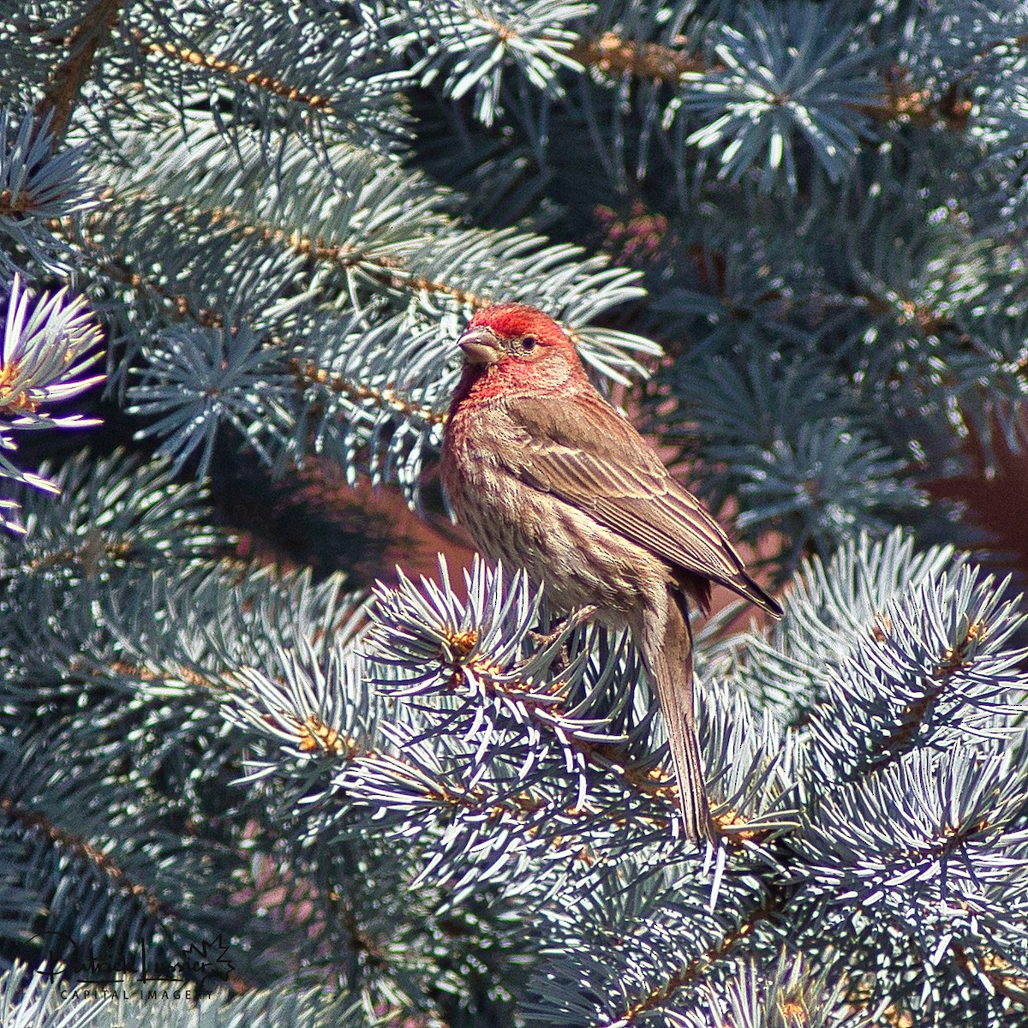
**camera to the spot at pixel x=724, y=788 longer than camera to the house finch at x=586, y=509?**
Nope.

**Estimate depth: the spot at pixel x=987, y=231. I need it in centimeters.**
40.7 centimeters.

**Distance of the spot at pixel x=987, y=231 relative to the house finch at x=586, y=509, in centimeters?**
11.4 centimeters.

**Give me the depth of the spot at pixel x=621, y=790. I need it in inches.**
12.6 inches.

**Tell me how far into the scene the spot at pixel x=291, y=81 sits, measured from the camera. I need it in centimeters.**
35.5 centimeters.

